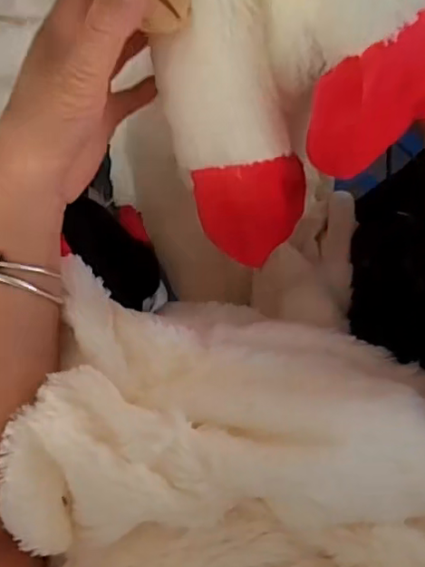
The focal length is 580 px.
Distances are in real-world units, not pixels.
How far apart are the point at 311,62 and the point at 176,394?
18.7 centimetres

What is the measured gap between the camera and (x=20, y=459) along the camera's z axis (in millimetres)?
295

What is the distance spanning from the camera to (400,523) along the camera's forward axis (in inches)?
10.55

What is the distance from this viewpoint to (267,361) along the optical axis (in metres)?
0.339

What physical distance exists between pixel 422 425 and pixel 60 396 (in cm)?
19.3

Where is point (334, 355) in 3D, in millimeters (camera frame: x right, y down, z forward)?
(77, 46, 365)

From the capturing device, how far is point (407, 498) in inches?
10.59

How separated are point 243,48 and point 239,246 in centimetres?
11.6

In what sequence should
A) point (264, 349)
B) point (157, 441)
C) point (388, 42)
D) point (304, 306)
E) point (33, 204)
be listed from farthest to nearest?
point (304, 306), point (264, 349), point (33, 204), point (157, 441), point (388, 42)

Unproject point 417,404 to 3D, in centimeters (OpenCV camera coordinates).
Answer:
(11.4, 6.8, 32.3)

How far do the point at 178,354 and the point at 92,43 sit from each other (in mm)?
165

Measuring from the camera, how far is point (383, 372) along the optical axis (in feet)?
1.182

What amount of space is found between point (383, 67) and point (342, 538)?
0.212 metres

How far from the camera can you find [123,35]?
28.8 centimetres

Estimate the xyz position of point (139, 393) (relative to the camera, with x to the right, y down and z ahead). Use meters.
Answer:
(-0.041, 0.062, 0.316)

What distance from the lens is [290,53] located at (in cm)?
30.8

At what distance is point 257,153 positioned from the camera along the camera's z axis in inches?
12.76

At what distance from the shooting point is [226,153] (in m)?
0.341

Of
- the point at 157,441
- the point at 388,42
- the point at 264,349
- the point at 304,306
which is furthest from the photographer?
the point at 304,306

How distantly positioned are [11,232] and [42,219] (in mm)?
19

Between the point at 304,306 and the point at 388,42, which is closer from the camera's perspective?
the point at 388,42

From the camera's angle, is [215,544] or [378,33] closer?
[378,33]
